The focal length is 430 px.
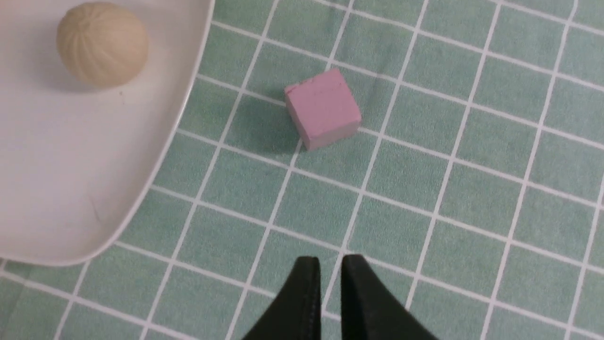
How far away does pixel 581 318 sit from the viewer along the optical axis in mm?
269

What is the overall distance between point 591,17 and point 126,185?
33.9 cm

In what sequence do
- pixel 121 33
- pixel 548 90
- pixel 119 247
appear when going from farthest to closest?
pixel 548 90
pixel 119 247
pixel 121 33

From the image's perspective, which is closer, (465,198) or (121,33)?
(121,33)

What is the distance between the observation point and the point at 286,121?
291 mm

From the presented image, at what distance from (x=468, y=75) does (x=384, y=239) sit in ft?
0.42

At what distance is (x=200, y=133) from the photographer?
289 millimetres

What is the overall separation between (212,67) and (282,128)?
0.07 meters

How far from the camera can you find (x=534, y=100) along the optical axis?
0.29 m

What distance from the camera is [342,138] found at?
28.1cm

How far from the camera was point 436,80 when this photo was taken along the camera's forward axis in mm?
297

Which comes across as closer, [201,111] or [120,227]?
[120,227]

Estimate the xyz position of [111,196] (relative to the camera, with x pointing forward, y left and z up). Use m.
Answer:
(0.265, 0.123, -0.011)

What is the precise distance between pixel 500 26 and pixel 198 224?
0.821ft

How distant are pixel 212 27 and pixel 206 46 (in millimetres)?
15

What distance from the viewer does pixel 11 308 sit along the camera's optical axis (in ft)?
0.86

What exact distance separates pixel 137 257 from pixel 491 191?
0.766ft

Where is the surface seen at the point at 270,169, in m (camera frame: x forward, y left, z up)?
(0.285, 0.027, 0.006)

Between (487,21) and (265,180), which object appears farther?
(487,21)

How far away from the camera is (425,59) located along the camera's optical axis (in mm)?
300

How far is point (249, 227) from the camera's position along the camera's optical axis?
0.28 m

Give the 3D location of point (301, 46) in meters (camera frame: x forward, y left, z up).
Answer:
(0.301, 0.006, 0.093)

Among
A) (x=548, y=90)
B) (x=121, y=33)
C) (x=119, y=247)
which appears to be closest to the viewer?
(x=121, y=33)
